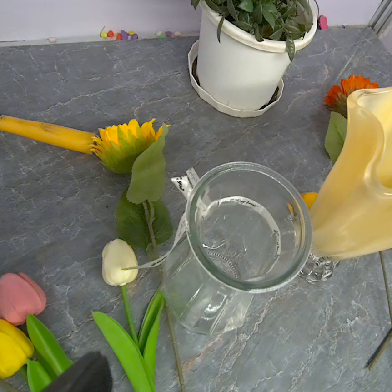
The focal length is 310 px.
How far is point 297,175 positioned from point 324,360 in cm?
24.3

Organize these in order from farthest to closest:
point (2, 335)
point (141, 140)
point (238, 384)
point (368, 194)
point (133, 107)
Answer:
1. point (133, 107)
2. point (141, 140)
3. point (238, 384)
4. point (2, 335)
5. point (368, 194)

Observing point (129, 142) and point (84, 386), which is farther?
point (129, 142)

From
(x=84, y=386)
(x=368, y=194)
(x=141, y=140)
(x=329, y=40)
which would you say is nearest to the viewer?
(x=84, y=386)

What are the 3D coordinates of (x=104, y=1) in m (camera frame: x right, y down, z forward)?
(-0.134, -0.280, 0.502)

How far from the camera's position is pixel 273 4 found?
34.4 centimetres

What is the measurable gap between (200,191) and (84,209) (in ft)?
0.71

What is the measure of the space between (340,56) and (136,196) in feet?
1.76

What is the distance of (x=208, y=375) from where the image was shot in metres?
0.33

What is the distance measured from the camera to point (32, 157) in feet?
1.35

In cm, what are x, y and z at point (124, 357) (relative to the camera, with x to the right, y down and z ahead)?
(-6.3, 14.3, 30.7)

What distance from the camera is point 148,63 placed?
0.51m

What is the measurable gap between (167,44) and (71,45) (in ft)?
0.48

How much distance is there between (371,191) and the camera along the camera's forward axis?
0.20 meters

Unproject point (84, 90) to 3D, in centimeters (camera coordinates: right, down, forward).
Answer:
(-15.1, -14.1, 46.8)

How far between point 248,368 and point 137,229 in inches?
7.54

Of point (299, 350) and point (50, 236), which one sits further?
point (50, 236)

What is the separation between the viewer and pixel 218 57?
409 millimetres

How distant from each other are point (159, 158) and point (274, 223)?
0.18m

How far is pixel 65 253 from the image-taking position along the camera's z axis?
0.37 metres

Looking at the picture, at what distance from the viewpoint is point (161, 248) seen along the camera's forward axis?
0.38 m

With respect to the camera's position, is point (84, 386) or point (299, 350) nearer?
point (84, 386)

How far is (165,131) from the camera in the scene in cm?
36.1
